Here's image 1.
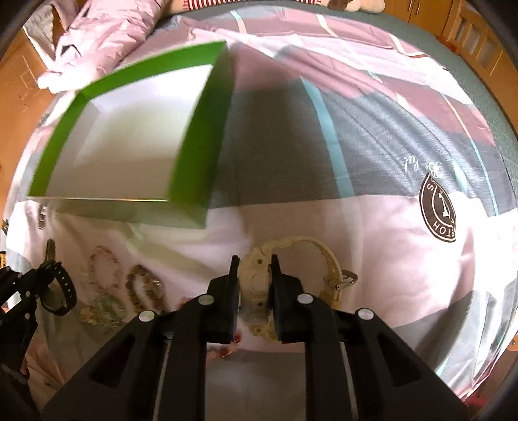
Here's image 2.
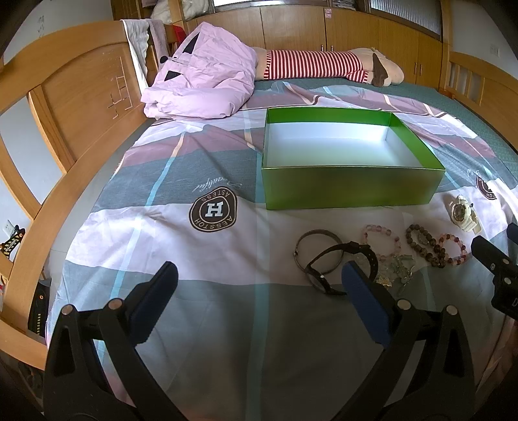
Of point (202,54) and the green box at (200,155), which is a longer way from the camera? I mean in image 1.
Point (202,54)
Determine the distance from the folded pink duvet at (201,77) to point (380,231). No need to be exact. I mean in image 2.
~64 centimeters
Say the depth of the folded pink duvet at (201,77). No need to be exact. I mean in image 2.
~53 centimeters
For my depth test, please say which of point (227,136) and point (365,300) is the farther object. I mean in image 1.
Point (227,136)
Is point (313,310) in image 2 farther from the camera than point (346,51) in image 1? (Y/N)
N
